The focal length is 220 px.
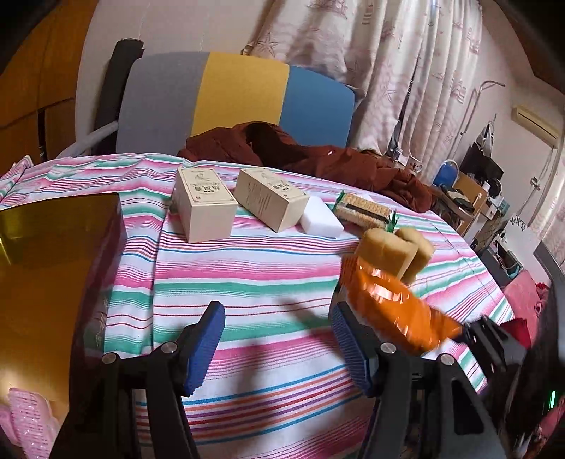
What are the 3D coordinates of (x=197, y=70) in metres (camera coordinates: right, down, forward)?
(-0.345, -0.759, 0.654)

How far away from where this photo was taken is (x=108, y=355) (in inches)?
2.39

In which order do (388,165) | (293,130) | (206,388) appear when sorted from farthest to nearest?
(293,130) > (388,165) > (206,388)

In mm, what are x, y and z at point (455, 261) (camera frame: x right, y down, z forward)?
(444, 38, 407)

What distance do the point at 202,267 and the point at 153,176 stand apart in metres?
0.225

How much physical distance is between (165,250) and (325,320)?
6.87 inches

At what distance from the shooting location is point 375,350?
0.073m

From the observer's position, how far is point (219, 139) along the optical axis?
2.057 ft

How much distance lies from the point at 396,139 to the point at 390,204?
1.062 m

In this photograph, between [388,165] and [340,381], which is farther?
[388,165]

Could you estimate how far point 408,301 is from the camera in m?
0.138

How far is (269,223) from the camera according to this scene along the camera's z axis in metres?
0.294

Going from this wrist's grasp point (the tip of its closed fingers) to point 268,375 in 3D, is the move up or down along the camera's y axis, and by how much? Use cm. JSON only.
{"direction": "down", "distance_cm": 6.1}

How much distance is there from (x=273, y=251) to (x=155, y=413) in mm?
221

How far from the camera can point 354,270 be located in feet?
0.529

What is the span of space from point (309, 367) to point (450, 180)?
2259 millimetres

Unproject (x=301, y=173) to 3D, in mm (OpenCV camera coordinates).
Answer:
(69, -217, 612)

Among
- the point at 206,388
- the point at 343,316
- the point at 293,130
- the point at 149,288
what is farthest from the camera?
the point at 293,130

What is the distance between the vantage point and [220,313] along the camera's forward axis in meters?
0.112

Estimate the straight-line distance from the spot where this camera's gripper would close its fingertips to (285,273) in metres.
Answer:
0.104

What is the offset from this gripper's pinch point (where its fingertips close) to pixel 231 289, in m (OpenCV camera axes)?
(-0.042, 0.005, 0.064)

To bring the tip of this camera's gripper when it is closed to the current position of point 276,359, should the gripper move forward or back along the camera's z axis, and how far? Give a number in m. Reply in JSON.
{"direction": "forward", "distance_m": 0.023}

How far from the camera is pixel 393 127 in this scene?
103.3 centimetres

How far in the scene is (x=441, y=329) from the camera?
0.120 metres

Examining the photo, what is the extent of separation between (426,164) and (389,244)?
4.997 ft

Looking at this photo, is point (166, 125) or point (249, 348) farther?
point (166, 125)

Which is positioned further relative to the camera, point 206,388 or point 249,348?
point 249,348
